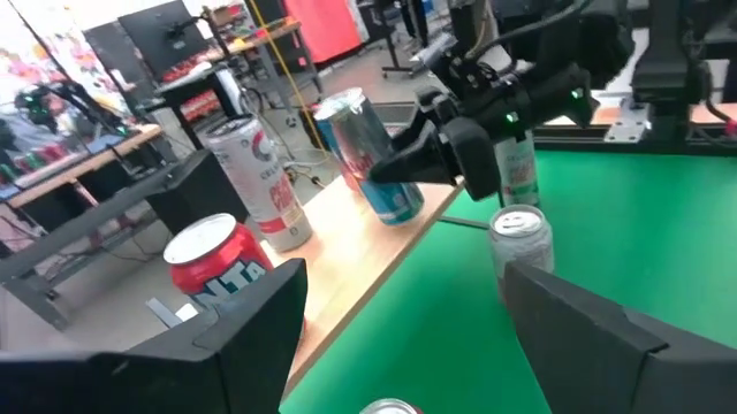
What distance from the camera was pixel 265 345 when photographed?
0.07 meters

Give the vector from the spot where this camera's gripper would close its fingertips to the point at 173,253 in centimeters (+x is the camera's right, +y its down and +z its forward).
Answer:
(-15.0, 1.1, 15.2)

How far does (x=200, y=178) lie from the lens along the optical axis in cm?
234.6

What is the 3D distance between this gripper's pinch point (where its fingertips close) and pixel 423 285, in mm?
440

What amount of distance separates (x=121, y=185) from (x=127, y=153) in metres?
0.22

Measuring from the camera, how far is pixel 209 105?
366.0 centimetres

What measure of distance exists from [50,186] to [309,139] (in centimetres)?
215.5

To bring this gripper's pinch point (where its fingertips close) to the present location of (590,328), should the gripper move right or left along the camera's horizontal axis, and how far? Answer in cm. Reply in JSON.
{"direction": "right", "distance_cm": 3.1}

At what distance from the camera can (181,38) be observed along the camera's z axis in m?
2.95

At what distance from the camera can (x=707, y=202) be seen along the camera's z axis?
0.49 m

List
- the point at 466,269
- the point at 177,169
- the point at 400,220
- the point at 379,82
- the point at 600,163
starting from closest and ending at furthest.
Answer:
1. the point at 400,220
2. the point at 466,269
3. the point at 600,163
4. the point at 177,169
5. the point at 379,82

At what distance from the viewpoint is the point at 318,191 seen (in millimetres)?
2858

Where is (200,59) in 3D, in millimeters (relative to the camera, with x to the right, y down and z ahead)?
(-1450, -1285, 3144)

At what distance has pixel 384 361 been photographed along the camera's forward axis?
0.45 meters

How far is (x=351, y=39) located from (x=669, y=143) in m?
5.21

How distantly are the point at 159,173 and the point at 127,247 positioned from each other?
0.89 m

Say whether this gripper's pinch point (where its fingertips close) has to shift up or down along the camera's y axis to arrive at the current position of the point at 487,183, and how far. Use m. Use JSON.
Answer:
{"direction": "up", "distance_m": 0.040}

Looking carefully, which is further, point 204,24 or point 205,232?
point 204,24

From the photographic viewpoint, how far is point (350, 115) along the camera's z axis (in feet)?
1.18

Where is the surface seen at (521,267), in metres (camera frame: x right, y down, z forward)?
(0.040, 0.015, 0.099)

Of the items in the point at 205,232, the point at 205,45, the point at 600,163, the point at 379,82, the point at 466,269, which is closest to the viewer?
the point at 205,232

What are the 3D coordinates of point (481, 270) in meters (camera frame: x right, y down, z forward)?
(0.154, 0.084, 0.521)

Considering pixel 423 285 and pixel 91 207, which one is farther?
pixel 91 207

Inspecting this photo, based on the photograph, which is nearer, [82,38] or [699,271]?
[699,271]

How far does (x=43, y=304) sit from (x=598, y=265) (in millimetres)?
3008

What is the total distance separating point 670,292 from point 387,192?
331mm

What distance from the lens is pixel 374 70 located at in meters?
4.87
